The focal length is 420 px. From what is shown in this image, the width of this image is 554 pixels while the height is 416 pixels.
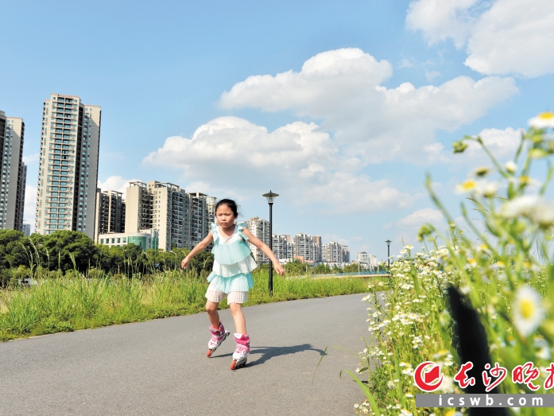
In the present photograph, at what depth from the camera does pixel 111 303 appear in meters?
8.99

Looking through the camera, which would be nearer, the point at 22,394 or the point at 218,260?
the point at 22,394

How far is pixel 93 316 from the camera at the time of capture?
8026mm

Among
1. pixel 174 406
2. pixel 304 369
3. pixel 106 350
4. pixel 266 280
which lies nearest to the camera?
pixel 174 406

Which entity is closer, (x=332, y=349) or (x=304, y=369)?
(x=304, y=369)

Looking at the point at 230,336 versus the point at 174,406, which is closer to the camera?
the point at 174,406

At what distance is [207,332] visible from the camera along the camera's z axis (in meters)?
6.96

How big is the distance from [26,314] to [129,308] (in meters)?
2.18

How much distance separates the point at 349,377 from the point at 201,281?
8.26 meters

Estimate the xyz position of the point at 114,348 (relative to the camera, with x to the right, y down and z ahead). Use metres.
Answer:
(-2.19, 1.90, 5.63)

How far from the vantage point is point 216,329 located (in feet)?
17.1

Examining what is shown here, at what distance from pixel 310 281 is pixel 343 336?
11.8 meters

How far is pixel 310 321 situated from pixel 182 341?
3173 mm

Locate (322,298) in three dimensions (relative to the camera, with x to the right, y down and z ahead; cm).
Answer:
(167, 335, 1555)

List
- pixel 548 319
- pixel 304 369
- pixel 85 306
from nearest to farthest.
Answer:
pixel 548 319 → pixel 304 369 → pixel 85 306

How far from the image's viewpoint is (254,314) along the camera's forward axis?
981 cm

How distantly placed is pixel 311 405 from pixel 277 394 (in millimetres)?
393

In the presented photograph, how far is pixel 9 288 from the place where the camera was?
7.71m

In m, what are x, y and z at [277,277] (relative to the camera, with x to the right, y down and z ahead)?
(0.03, 2.91, 17.63)

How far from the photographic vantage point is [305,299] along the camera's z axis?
15254 mm

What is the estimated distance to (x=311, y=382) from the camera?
4.09 meters

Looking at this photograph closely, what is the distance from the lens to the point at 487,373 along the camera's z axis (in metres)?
1.13

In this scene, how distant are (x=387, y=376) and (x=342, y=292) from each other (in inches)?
647
